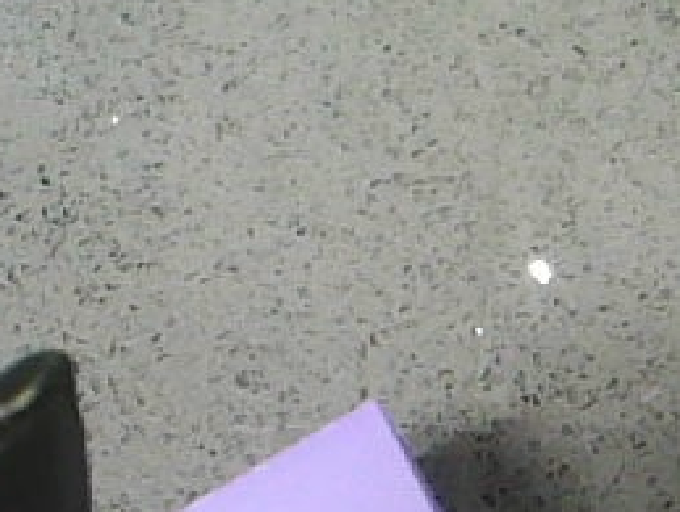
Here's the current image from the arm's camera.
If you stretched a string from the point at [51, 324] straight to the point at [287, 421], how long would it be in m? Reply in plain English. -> It's about 0.066 m.
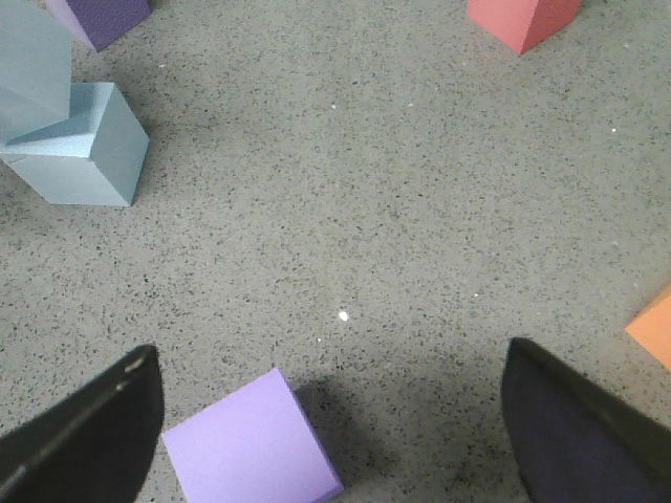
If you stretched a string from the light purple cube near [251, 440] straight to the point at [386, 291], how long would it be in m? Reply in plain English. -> It's about 0.130 m.
